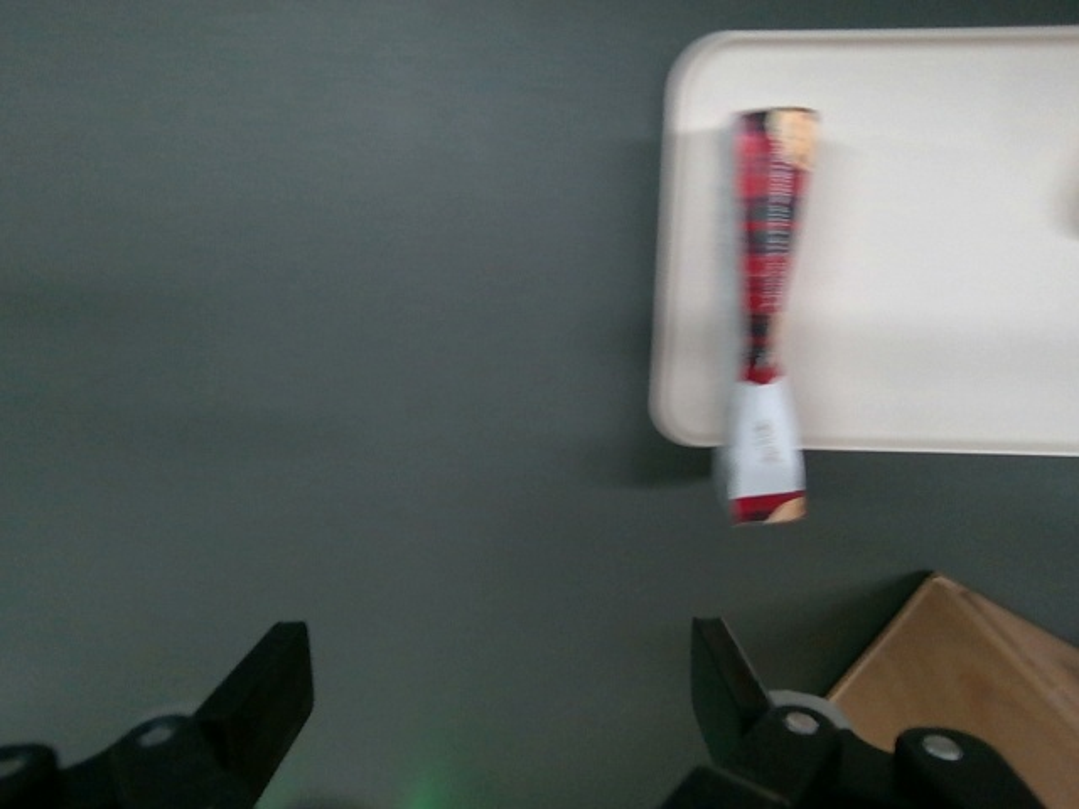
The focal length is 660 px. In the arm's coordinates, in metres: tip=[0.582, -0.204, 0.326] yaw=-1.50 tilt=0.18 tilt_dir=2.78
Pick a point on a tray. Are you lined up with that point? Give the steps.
Tray: at (943, 221)
Spot straight below the gripper: (558, 341)
Gap right in the picture ≈ 0.251 m
Gap up in the picture ≈ 0.083 m
Picture right, in the arm's axes = (cos(yaw), sin(yaw)) = (cos(-1.50), sin(-1.50)) = (0.071, -0.997)
Picture up, in the arm's axes = (-sin(yaw), cos(yaw)) = (0.997, 0.071)
Move = gap right * picture right + gap up * picture up = 0.251 * (0.071, -0.997) + 0.083 * (0.997, 0.071) = (0.101, -0.244) m
New position = tip + move = (0.582, -0.204) + (0.101, -0.244) = (0.683, -0.448) m
Length of the move = sqrt(0.101^2 + (-0.244)^2) = 0.264 m
Lined up (within 0.02 m)? 0.264 >= 0.02, so no
